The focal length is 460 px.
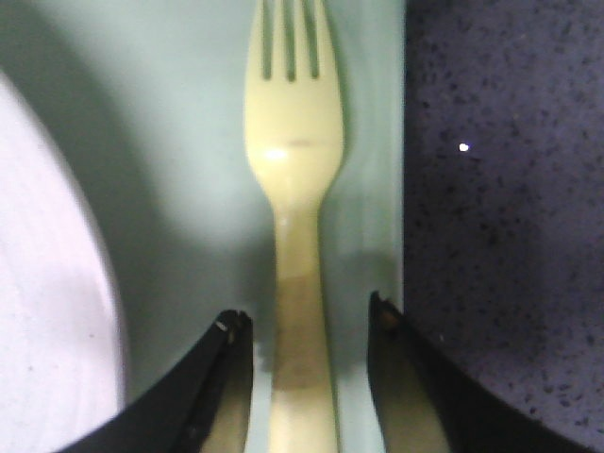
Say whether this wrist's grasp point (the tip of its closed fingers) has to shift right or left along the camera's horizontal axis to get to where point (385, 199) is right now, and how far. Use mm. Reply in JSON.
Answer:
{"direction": "right", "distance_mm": 22}

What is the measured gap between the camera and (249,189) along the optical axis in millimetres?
137

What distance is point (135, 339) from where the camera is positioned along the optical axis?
0.472ft

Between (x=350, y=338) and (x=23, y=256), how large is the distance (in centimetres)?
9.5

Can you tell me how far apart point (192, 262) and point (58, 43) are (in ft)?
0.235

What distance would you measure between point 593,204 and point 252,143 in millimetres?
102

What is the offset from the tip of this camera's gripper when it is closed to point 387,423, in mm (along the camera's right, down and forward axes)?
(15, 11, -19)

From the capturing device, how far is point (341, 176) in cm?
13.6

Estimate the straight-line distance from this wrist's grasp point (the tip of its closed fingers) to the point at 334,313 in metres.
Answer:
0.026

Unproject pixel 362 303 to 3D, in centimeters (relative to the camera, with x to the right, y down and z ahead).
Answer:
(1.9, 2.6, 14.0)

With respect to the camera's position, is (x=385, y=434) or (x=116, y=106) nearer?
(x=385, y=434)

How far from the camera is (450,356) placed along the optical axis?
0.145m

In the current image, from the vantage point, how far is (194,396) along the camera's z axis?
75 mm

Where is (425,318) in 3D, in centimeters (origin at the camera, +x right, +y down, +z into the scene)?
(3.9, 3.2, 14.4)

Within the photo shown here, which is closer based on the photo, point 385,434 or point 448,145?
point 385,434

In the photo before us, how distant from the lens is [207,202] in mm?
137

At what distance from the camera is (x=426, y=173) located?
13.9cm

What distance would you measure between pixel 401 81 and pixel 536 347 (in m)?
0.092

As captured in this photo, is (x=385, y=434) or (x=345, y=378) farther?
(x=345, y=378)

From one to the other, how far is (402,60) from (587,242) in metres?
0.078

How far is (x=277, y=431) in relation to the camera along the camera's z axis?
134mm

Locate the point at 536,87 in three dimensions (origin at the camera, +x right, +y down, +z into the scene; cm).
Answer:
(6.9, -3.7, 13.6)

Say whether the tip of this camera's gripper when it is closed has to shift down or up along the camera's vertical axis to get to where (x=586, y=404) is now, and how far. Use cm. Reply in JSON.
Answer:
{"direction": "down", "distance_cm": 2.7}

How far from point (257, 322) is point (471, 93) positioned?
0.304 ft

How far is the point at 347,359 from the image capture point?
14.3 cm
